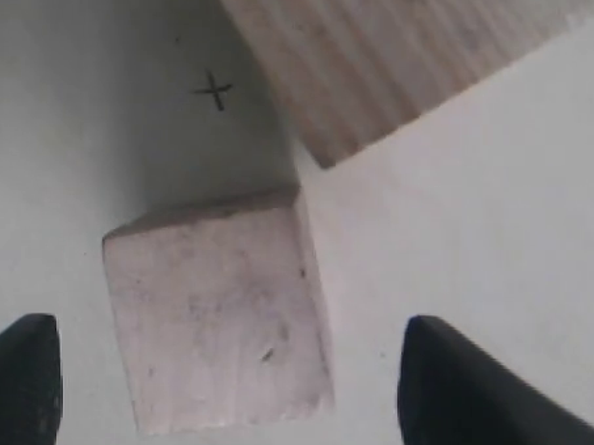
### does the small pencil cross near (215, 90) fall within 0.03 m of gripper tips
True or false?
false

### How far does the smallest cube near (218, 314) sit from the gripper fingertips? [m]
roughly 0.007 m

